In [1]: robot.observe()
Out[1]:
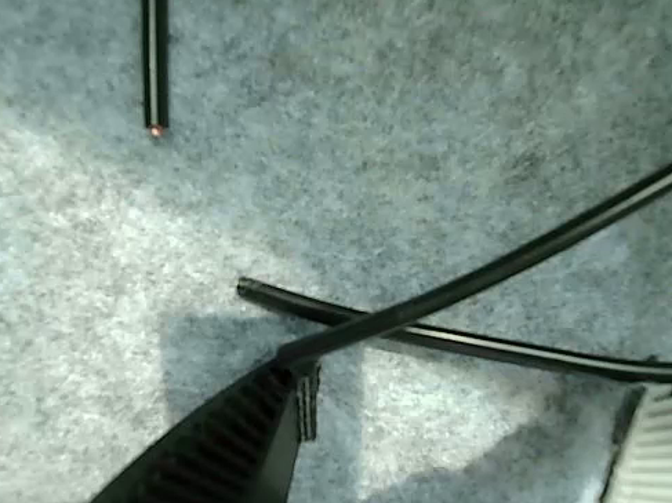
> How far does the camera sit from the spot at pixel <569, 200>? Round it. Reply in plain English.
The depth of the spot at pixel <569, 200> is 12 cm.
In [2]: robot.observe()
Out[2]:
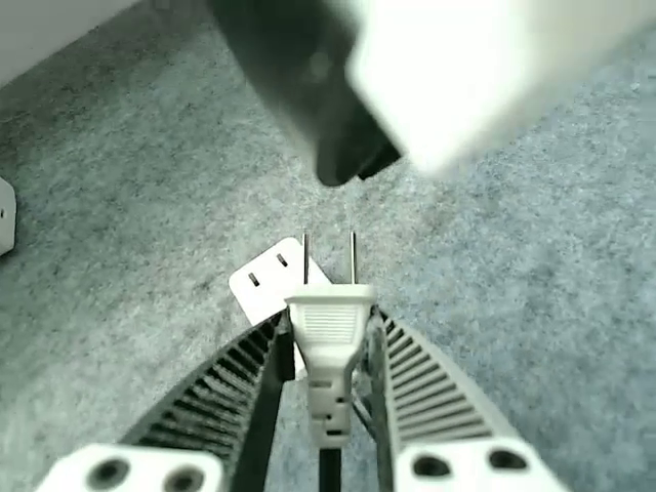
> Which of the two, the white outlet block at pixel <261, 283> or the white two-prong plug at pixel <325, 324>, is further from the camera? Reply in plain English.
Of the white outlet block at pixel <261, 283> and the white two-prong plug at pixel <325, 324>, the one sitting further away is the white outlet block.
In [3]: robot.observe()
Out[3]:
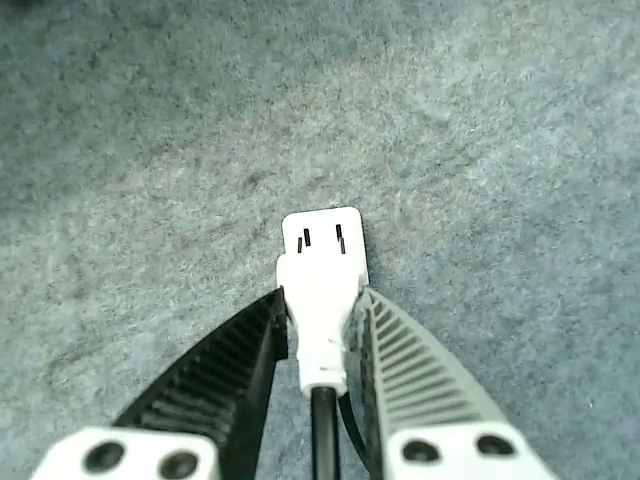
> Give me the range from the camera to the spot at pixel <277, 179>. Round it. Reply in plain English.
By my estimate, the spot at pixel <277, 179> is 18 cm from the camera.
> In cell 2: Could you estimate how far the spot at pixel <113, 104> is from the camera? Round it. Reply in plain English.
The z-distance from the camera to the spot at pixel <113, 104> is 29 cm.
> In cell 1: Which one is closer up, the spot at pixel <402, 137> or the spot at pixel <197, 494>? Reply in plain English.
Checking the spot at pixel <402, 137> against the spot at pixel <197, 494>, the one with less depth is the spot at pixel <197, 494>.
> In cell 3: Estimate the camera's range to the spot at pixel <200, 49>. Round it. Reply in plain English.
The distance between the lens and the spot at pixel <200, 49> is 18 cm.
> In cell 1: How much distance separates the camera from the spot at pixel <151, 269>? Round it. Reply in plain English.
The spot at pixel <151, 269> has a depth from the camera of 12 cm.
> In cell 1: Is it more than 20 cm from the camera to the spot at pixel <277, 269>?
nope
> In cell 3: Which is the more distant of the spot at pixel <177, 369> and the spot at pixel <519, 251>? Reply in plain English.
Given the spot at pixel <177, 369> and the spot at pixel <519, 251>, the farther one from the lens is the spot at pixel <519, 251>.
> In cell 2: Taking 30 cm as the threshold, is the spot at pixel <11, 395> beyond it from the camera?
nope
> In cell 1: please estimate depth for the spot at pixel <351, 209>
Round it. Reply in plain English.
The spot at pixel <351, 209> is at a depth of 12 cm.
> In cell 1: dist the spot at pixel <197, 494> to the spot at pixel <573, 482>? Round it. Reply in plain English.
As the crow flies, the spot at pixel <197, 494> to the spot at pixel <573, 482> is 9 cm.
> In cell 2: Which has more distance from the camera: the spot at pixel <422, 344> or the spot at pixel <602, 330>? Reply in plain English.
Of the spot at pixel <602, 330> and the spot at pixel <422, 344>, the one with the larger depth is the spot at pixel <602, 330>.
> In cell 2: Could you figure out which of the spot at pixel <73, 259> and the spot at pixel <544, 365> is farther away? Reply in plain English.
Comparing the spot at pixel <73, 259> with the spot at pixel <544, 365>, the object at greater depth is the spot at pixel <73, 259>.
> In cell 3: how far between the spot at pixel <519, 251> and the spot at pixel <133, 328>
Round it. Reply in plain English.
The vector from the spot at pixel <519, 251> to the spot at pixel <133, 328> has a length of 17 cm.
